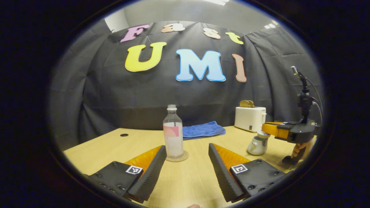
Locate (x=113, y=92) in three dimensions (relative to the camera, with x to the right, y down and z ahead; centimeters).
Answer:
(-56.1, -12.2, 56.4)

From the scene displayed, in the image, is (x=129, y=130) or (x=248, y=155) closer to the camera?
(x=248, y=155)

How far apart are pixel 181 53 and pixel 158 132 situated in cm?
68.0

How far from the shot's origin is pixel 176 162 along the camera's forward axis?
0.856 ft

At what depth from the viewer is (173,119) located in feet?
0.927

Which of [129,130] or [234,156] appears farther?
[129,130]

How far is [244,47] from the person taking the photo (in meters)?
0.685

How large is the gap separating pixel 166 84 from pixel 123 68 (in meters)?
0.414

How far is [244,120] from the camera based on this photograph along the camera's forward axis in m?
0.514

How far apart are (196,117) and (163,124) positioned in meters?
0.390

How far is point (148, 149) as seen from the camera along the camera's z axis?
35.0 centimetres

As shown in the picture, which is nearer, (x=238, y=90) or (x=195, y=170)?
(x=195, y=170)

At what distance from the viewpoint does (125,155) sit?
0.266m

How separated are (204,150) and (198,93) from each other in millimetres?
418

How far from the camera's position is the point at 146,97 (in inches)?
23.70

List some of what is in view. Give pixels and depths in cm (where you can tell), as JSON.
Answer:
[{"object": "round cork coaster", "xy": [185, 156], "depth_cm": 29.9}, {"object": "small white round lid", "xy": [263, 133]}, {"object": "clear plastic water bottle", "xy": [173, 132]}, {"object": "white ceramic teapot", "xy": [256, 145], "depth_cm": 21.4}]

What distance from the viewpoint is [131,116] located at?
60.5 centimetres

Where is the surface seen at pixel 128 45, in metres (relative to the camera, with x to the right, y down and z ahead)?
(-0.537, -0.652, 0.564)
